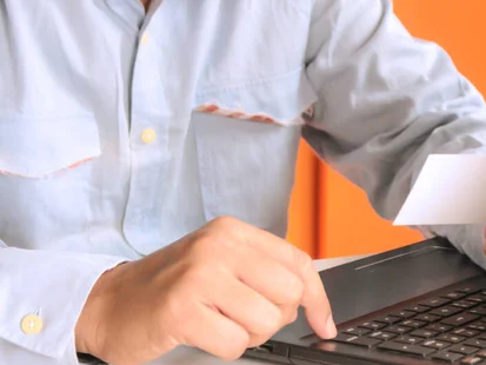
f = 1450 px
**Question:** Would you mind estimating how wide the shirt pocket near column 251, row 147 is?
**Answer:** ~12.7 cm

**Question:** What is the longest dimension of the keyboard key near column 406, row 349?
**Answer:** ~3.3 cm

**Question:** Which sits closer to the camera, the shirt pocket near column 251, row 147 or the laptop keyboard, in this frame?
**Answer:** the laptop keyboard

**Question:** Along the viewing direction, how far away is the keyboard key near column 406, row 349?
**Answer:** ~86.8 cm

